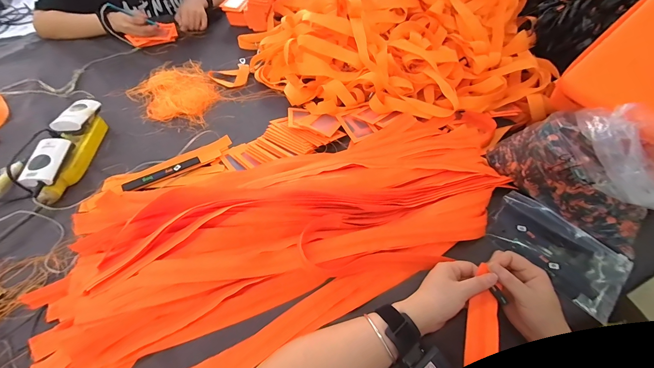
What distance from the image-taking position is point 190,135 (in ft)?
2.07

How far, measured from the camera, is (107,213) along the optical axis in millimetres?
473

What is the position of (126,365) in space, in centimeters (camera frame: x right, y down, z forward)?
(-25.0, 22.7, 36.1)

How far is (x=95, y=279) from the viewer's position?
395 mm

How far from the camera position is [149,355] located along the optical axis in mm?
371

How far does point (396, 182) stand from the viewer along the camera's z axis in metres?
0.51

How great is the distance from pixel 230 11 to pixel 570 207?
1028 mm

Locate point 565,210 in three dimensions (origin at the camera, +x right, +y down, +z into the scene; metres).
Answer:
(0.387, 0.043, 0.468)

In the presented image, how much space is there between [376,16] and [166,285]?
0.73 m

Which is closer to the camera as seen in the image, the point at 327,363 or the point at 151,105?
the point at 327,363

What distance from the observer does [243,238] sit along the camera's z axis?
1.392 ft

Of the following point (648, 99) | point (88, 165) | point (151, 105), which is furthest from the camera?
point (648, 99)

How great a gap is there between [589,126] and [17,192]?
968 mm

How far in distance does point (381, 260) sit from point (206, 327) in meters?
0.26

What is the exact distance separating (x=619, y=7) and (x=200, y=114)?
0.95 meters

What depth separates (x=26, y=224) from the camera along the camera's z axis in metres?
0.48

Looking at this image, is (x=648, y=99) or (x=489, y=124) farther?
(x=648, y=99)

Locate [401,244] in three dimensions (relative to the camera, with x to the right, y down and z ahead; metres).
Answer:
(0.115, 0.093, 0.447)

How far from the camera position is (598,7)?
2.136 feet

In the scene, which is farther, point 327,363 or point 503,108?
point 503,108

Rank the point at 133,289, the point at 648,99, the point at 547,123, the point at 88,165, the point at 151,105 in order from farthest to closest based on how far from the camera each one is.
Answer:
1. the point at 648,99
2. the point at 151,105
3. the point at 88,165
4. the point at 547,123
5. the point at 133,289

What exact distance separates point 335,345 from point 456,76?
644mm

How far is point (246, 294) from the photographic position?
40.5 cm
